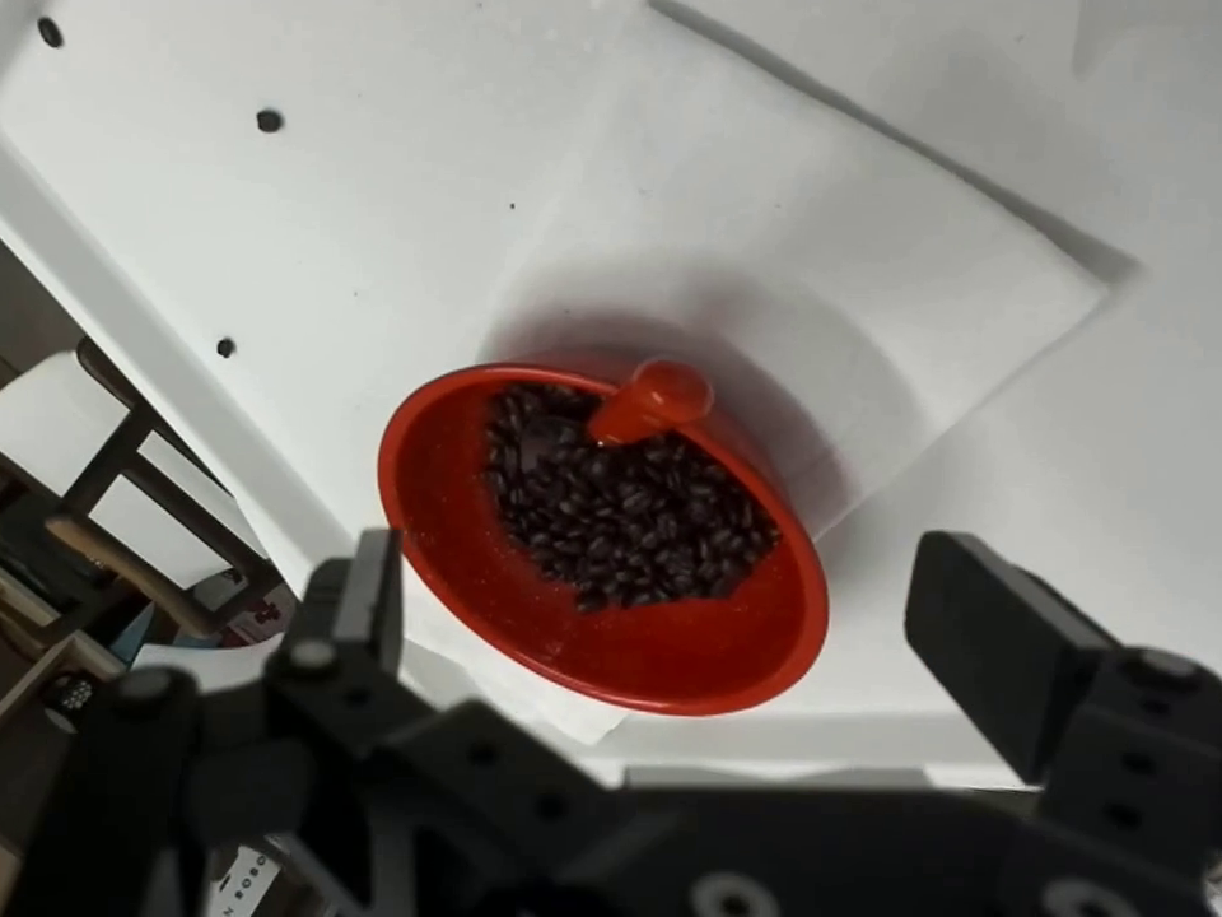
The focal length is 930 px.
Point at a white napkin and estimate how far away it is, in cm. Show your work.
Location: (760, 246)
Edges: (570, 181), (975, 405)
Size in pixels = sqrt((975 - 570)^2 + (405 - 181)^2) = 463 px
Physical size: about 13.8 cm
Distance from the camera = focal length * physical size / size in pixels = 930 * 13.8 / 463 = 27.7 cm
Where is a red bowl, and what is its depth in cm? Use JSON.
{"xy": [693, 657], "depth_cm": 33.9}
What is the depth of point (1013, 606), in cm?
13.3
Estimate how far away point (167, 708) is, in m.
0.102
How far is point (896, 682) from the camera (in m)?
0.369
